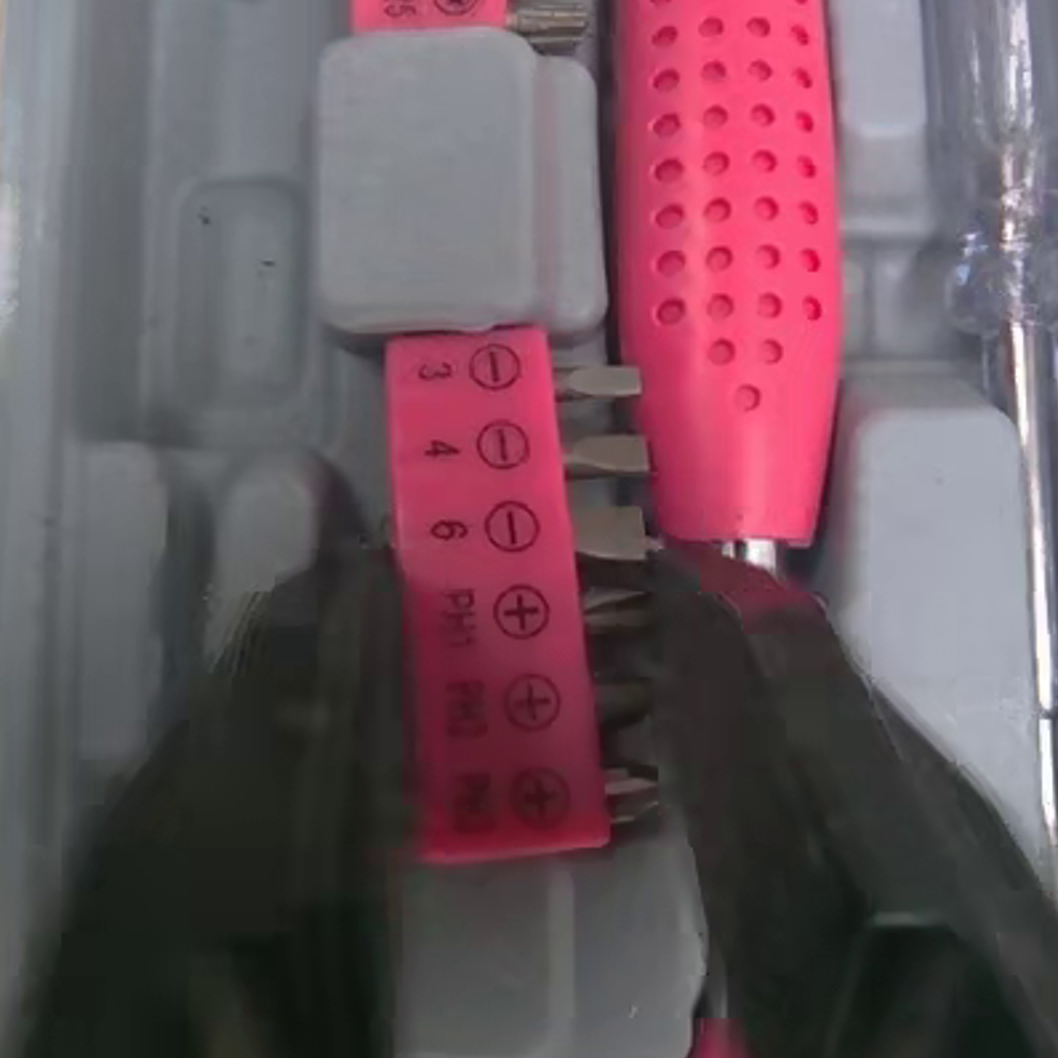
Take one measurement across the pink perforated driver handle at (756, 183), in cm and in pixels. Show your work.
Actual size ~ 2.2 cm
Opposite edges: (619, 183), (835, 183)
Size in pixels = 835 - 619 = 216 px
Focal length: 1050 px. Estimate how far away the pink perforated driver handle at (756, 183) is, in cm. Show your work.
Distance = focal length * actual size / size in pixels = 1050 * 2.2 / 216 = 10.7 cm
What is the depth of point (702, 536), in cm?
10.1
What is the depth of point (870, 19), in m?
0.110
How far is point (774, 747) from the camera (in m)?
0.066
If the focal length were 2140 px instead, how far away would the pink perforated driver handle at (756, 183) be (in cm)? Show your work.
Distance = focal length * actual size / size in pixels = 2140 * 2.2 / 216 = 21.8 cm
